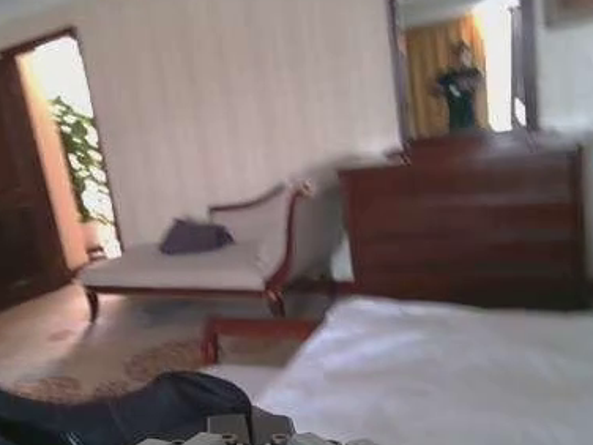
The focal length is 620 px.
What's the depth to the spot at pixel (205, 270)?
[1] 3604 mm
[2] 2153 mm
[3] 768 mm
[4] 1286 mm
[1]
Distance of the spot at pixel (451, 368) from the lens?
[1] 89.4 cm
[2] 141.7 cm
[2]
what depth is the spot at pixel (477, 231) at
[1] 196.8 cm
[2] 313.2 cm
[2]
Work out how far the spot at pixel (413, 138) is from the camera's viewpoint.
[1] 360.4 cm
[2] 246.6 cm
[1]
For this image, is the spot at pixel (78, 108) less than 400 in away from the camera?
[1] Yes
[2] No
[1]
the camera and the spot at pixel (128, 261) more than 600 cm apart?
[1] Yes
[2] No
[2]
